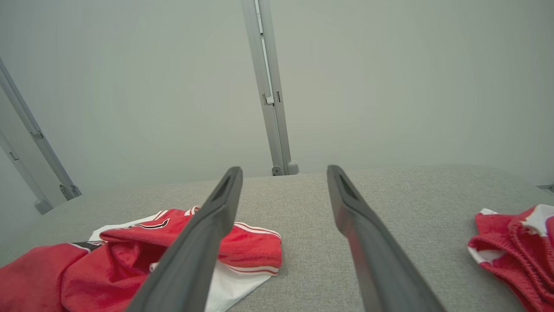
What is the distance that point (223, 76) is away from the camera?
677mm

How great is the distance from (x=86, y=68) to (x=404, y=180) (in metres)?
1.017

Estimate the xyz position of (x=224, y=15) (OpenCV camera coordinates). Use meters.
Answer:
(-0.147, -0.404, 0.603)

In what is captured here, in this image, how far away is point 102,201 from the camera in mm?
492

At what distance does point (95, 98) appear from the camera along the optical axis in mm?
761

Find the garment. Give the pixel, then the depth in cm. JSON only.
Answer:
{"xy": [108, 260], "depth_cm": 21.7}

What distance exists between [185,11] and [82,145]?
704mm

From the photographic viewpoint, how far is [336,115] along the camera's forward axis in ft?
2.263

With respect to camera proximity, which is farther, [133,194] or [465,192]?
[133,194]

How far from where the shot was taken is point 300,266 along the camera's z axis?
0.253 m

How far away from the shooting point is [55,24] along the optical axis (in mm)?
663

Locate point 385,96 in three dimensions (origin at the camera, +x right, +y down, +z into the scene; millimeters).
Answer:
(334, -180, 643)

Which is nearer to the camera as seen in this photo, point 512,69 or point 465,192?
point 465,192

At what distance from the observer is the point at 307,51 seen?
0.623 metres

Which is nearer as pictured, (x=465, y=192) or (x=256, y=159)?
(x=465, y=192)

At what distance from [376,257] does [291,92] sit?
25.93 inches

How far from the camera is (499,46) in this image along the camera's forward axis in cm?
54.0

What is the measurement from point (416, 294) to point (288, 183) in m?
0.383
